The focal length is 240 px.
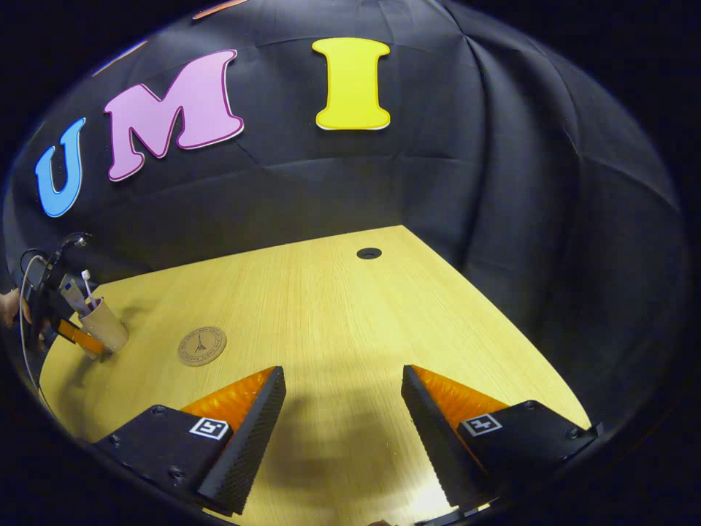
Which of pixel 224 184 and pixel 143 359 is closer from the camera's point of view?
pixel 143 359

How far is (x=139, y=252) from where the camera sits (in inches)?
18.39

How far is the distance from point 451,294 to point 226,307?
1.202 ft

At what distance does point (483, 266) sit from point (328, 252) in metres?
0.397

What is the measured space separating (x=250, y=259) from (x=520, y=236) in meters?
0.638

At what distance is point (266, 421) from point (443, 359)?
20.8 cm

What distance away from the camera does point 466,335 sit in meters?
0.255

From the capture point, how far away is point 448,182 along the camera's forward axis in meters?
0.518

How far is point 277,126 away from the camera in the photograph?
0.389m

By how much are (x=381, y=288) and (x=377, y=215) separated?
283 millimetres

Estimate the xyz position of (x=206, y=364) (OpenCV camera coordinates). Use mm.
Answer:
(-187, 150, 238)

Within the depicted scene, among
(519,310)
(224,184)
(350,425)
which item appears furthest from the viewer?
(519,310)

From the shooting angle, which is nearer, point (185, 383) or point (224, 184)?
point (185, 383)

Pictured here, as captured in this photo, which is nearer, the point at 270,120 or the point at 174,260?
the point at 270,120

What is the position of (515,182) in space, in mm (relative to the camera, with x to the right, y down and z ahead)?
(373, -206, 402)

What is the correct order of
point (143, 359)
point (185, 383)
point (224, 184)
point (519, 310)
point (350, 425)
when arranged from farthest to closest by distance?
1. point (519, 310)
2. point (224, 184)
3. point (143, 359)
4. point (185, 383)
5. point (350, 425)

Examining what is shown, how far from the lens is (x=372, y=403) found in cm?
19.1

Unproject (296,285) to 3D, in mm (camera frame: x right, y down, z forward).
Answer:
(-94, 44, 399)

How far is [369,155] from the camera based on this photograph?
474mm

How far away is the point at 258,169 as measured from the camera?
1.449ft

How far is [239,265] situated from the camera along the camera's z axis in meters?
0.493

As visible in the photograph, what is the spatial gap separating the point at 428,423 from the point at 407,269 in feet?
1.123

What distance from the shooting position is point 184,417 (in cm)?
5.8
